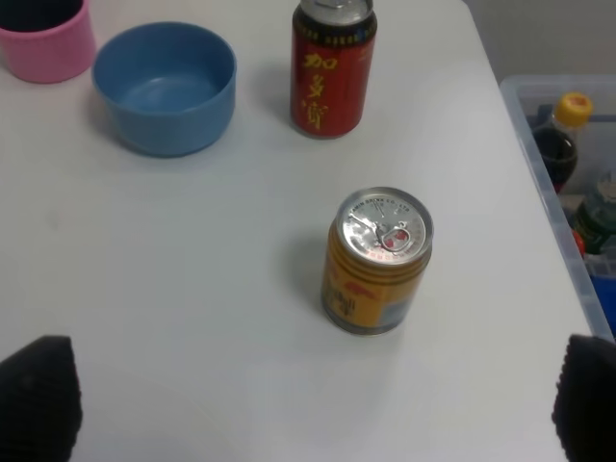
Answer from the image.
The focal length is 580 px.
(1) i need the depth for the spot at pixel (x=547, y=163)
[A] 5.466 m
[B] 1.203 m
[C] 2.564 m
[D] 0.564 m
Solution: D
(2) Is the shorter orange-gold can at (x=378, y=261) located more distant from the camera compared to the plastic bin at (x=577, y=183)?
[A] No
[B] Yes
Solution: A
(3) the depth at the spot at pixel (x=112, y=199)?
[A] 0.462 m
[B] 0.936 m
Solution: A
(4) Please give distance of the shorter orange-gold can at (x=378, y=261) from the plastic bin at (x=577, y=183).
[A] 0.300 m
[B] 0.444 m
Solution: B
